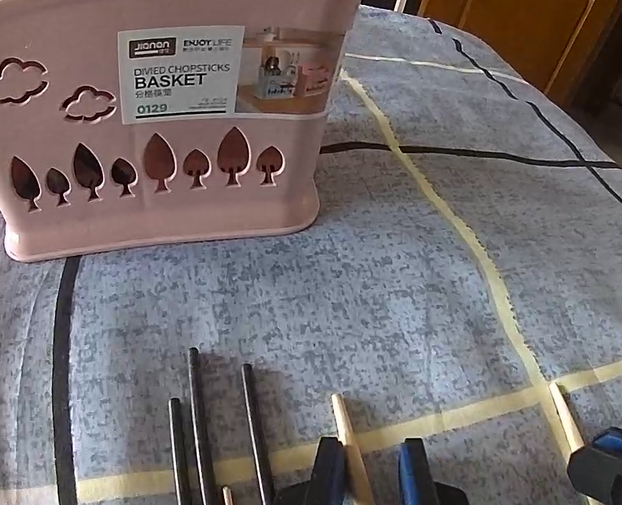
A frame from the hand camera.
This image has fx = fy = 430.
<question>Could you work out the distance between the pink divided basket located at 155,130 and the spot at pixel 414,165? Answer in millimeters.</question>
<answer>Roughly 142 millimeters in a straight line.</answer>
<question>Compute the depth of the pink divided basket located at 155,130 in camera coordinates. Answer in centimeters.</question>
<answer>Estimated at 14.0 centimeters.</answer>
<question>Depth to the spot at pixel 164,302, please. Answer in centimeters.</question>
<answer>It's 14.9 centimeters away.</answer>
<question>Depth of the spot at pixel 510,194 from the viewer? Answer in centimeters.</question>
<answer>Looks like 22.8 centimeters.</answer>
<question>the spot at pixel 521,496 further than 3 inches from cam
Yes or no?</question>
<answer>yes</answer>
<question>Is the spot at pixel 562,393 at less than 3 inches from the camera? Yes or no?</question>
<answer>no</answer>
